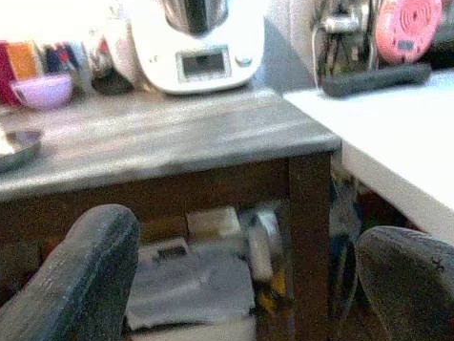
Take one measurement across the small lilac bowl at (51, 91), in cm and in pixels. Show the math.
Physical size ≈ 12.2 cm
Edge pixels: (19, 97), (72, 88)
Apparent size = √((72 − 19)² + (97 − 88)²) = 54 px
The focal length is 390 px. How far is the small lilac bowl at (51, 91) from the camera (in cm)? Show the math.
Distance = focal length × physical size / apparent size = 390 × 12.2 / 54 = 88.1 cm
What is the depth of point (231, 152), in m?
0.514
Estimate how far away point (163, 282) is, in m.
1.003
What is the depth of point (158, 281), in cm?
101.0
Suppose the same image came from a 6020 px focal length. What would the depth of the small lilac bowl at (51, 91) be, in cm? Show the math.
Distance = focal length × physical size / apparent size = 6020 × 12.2 / 54 = 1360.1 cm
